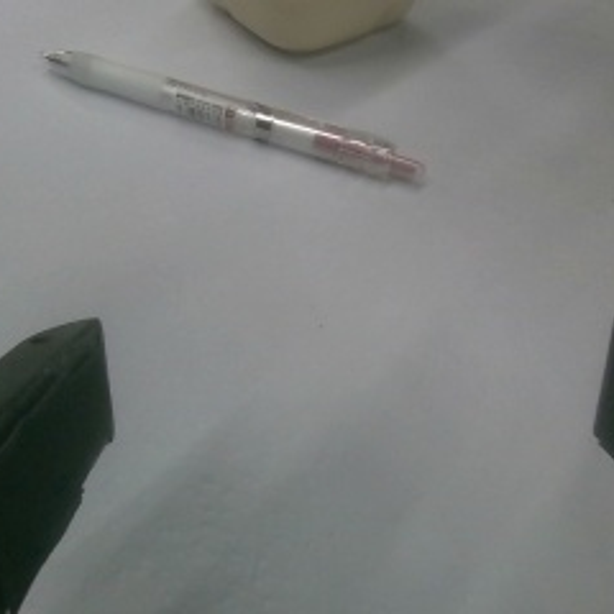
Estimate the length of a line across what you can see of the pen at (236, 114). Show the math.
Physical size ~ 14.7 cm
Endpoints: (44, 54), (423, 172)
Apparent size = sqrt((423 - 44)**2 + (172 - 54)**2) = 397 px
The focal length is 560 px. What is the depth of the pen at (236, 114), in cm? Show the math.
Distance from the camera = focal length * physical size / apparent size = 560 * 14.7 / 397 = 20.7 cm
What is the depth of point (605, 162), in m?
0.206
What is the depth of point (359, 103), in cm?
21.6
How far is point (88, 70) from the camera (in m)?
0.203
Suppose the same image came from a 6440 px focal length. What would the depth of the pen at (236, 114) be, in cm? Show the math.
Distance from the camera = focal length * physical size / apparent size = 6440 * 14.7 / 397 = 238.5 cm
